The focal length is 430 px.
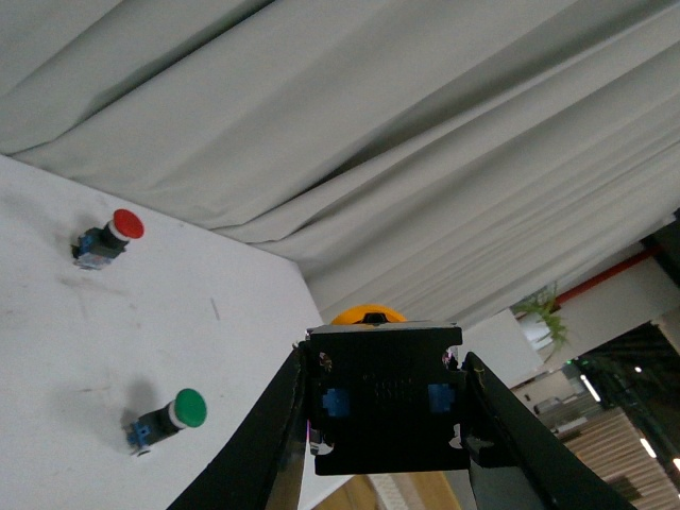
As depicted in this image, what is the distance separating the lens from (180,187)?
0.601 m

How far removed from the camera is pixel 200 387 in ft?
1.766

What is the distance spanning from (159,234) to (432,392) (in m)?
0.612

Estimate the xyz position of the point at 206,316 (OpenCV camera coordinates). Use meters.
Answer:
(-0.199, 0.082, 0.629)

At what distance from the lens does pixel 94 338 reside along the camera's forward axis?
43.6cm

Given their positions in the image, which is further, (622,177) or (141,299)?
(622,177)

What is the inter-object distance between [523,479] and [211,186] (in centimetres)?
61.8

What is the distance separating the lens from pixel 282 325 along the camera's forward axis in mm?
841

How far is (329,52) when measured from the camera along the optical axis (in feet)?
1.531

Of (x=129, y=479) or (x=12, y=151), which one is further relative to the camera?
(x=12, y=151)

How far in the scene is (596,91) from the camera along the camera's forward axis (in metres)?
0.811

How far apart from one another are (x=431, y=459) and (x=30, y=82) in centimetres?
46.0

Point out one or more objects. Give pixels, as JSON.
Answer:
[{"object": "yellow button", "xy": [349, 316]}]

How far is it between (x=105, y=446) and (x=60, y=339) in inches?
4.34

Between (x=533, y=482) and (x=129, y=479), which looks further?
(x=129, y=479)

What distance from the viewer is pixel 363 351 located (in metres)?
0.089

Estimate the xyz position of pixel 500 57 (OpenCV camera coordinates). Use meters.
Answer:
(0.232, -0.293, 0.607)

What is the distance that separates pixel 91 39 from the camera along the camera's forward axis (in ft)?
1.167
